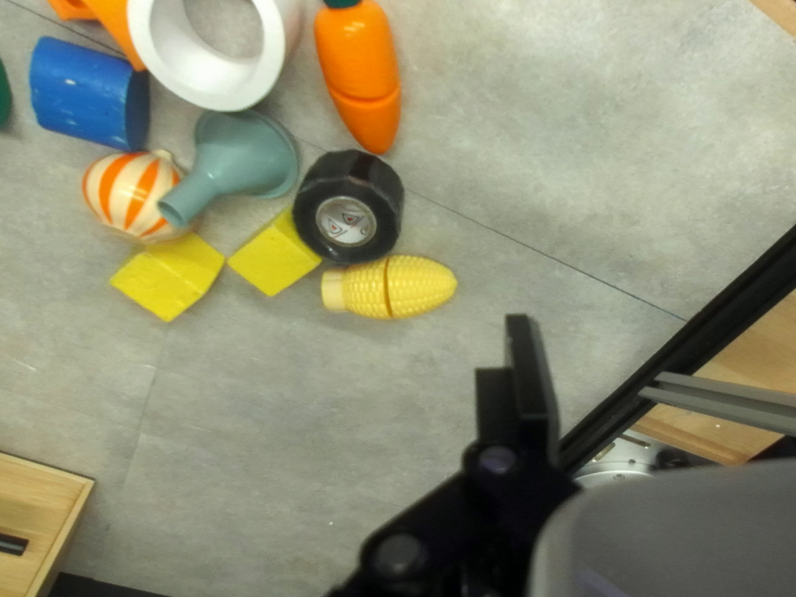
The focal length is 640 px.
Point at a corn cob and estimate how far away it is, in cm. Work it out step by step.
Location: (389, 287)
Edge pixels: (321, 286), (457, 286)
Span in the image = 457 - 321 = 136 px
Actual span ≈ 7.9 cm
Distance from the camera = focal length · actual span / span in the image = 640 · 7.9 / 136 = 37.2 cm
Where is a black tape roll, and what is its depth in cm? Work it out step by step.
Location: (348, 207)
Edge pixels: (297, 193), (400, 220)
Span in the image = √((400 - 297)² + (220 - 193)²) = 106 px
Actual span ≈ 5.4 cm
Distance from the camera = focal length · actual span / span in the image = 640 · 5.4 / 106 = 32.6 cm
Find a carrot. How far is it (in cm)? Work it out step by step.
Location: (358, 72)
Edge pixels: (325, 84), (398, 69)
Span in the image = √((398 - 325)² + (84 - 69)²) = 75 px
Actual span ≈ 3.3 cm
Distance from the camera = focal length · actual span / span in the image = 640 · 3.3 / 75 = 28.2 cm
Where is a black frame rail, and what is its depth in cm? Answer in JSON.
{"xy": [773, 267], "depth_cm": 36.8}
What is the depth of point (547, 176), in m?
0.347
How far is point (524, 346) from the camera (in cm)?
13.0
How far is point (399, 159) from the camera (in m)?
0.342
